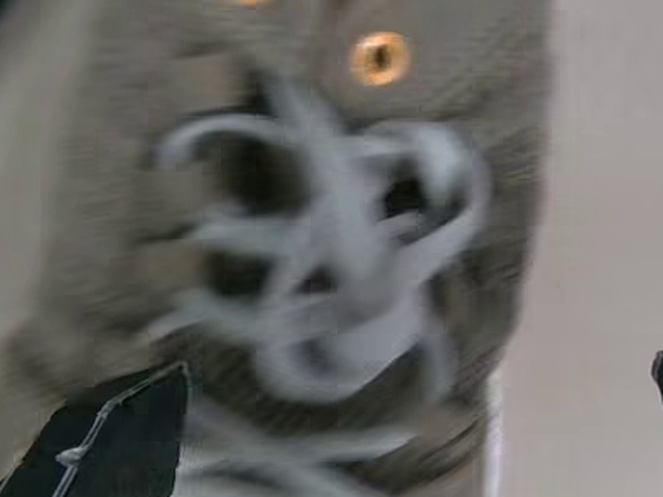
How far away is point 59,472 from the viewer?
0.065 metres

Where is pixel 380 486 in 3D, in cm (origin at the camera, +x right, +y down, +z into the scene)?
(0.8, 3.8, 10.2)

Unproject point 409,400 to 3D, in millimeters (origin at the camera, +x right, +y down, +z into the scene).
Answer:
(13, 25, 106)

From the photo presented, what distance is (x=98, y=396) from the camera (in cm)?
7.8

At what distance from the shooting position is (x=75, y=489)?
0.065m

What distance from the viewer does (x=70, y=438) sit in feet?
0.229

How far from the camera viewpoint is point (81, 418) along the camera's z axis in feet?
0.239

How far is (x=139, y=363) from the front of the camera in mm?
109

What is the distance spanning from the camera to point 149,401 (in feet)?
0.276

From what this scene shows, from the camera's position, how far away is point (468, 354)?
11.9 cm

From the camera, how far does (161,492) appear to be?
3.40 inches

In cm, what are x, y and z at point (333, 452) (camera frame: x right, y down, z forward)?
(0.0, 3.2, 10.1)
